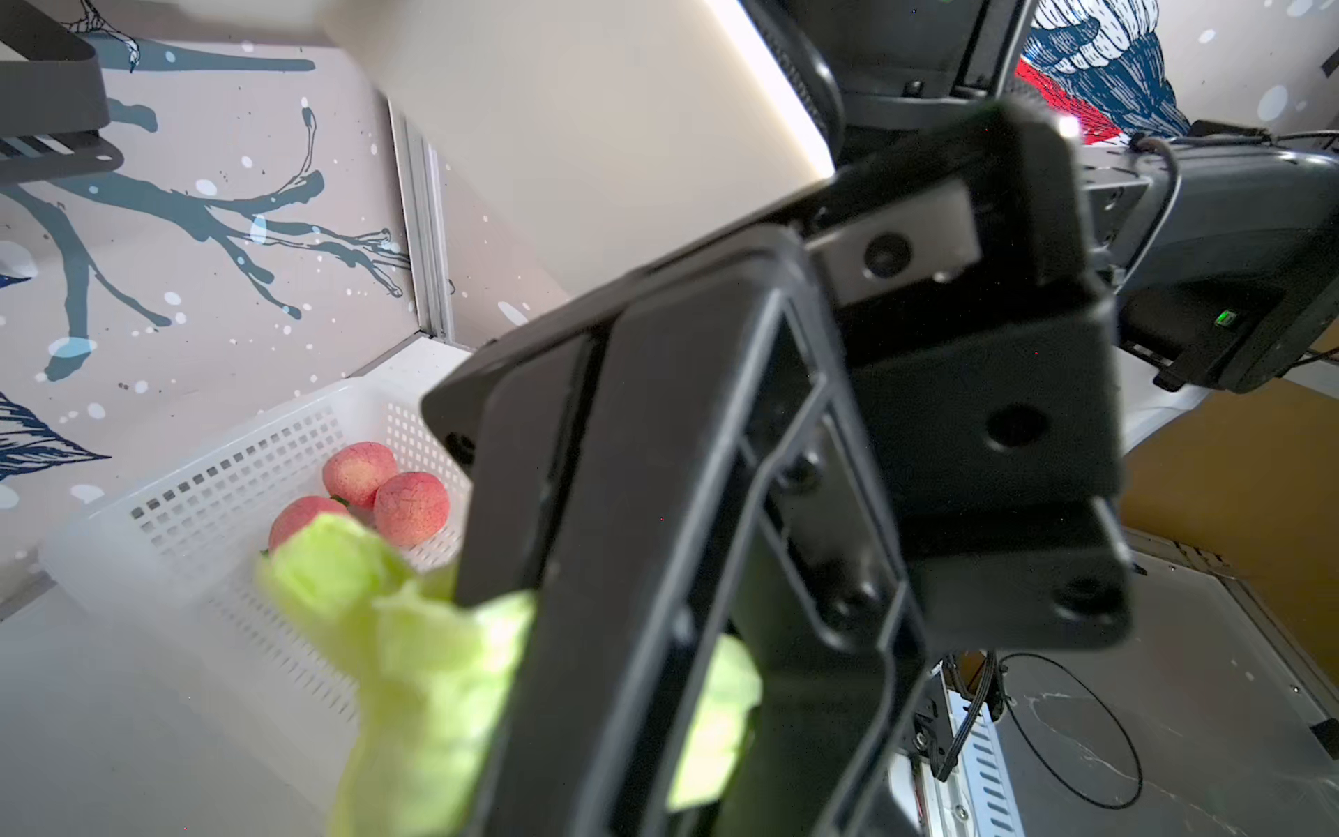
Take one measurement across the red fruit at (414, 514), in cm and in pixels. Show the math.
Physical size ~ 6.5 cm
Endpoints: (391, 479), (430, 537)
Apparent size = sqrt((430 - 391)**2 + (537 - 479)**2) = 70 px
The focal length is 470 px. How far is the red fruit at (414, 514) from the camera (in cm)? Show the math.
Distance = focal length * physical size / apparent size = 470 * 6.5 / 70 = 43.6 cm
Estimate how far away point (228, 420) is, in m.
0.560
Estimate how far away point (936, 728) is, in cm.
42.5
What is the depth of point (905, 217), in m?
0.055
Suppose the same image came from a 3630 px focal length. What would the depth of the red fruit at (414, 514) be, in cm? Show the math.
Distance = focal length * physical size / apparent size = 3630 * 6.5 / 70 = 337.1 cm
